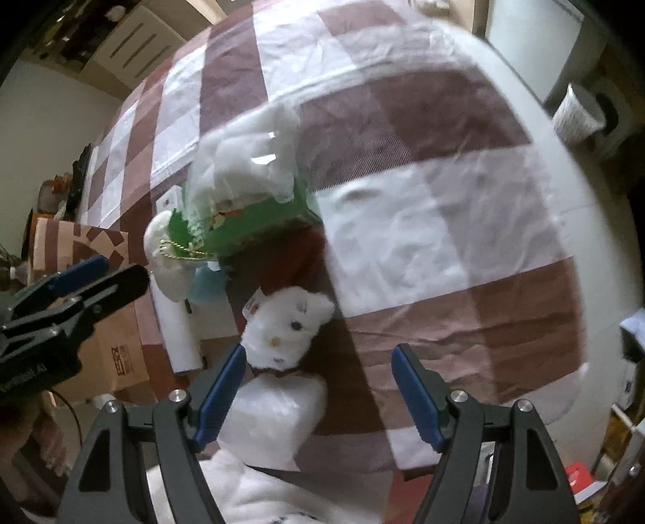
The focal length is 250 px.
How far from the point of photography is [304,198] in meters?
0.166

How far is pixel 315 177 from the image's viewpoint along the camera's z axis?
202 millimetres

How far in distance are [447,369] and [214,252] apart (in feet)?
0.708

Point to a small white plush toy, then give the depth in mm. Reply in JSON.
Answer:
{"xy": [286, 327], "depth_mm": 162}

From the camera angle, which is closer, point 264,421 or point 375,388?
point 264,421

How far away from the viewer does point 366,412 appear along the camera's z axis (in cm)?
18.6

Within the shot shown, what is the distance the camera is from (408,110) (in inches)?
6.82

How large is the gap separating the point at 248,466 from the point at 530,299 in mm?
342

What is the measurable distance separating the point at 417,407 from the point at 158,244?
196 mm

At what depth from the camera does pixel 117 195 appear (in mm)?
324

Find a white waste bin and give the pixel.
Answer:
[577,117]

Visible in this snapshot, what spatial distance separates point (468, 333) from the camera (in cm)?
16.1

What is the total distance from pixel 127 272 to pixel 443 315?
0.208 m

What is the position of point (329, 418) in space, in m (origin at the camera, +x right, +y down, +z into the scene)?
(0.011, 0.124, 0.196)

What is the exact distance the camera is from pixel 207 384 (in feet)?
0.261

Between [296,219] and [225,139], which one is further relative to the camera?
[296,219]

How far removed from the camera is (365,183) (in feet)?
0.617

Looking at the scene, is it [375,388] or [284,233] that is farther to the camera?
[284,233]

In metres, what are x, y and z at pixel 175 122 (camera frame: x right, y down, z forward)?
(-0.212, -0.235, 0.273)

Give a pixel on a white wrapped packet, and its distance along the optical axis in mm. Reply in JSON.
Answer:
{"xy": [274, 419], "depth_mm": 133}
